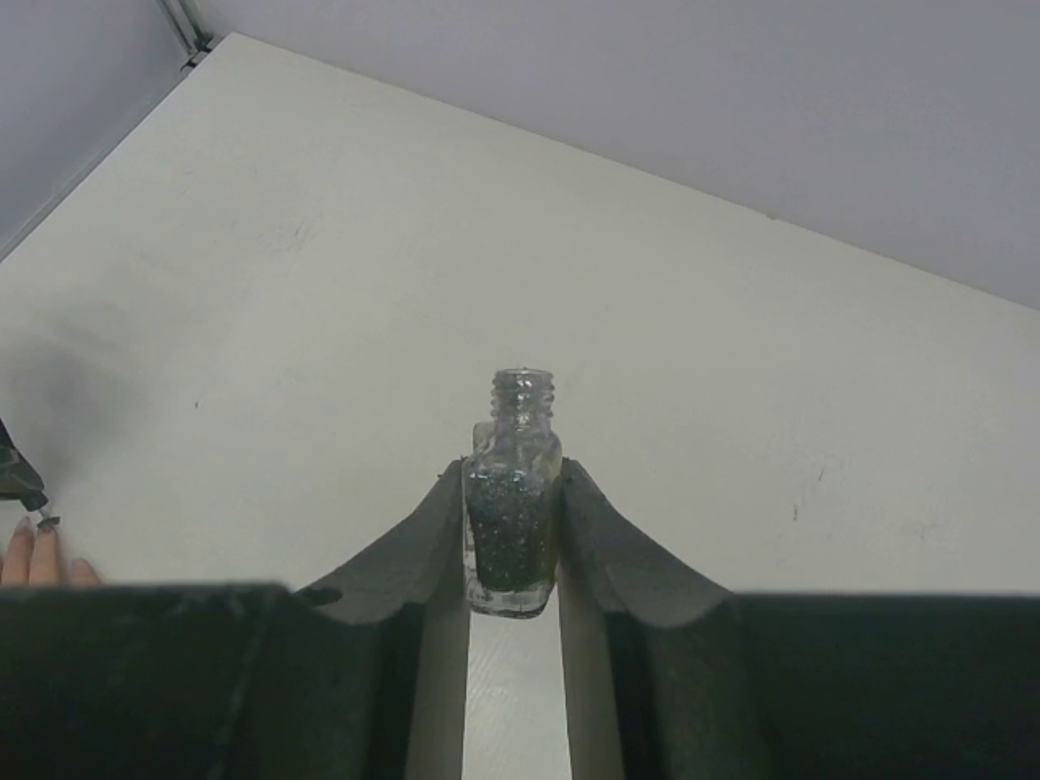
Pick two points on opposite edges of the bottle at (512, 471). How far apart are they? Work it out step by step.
Real size ~ 4.7 cm
Endpoints: (512, 369), (512, 616)
Apparent size = 616 - 369 = 247 px
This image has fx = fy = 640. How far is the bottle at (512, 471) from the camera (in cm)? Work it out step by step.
Depth = focal length * real size / apparent size = 640 * 4.7 / 247 = 12.2 cm
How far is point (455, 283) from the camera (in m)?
0.62
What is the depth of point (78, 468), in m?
0.55
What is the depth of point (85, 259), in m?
0.65
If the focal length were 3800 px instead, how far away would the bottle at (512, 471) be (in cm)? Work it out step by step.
Depth = focal length * real size / apparent size = 3800 * 4.7 / 247 = 72.3 cm
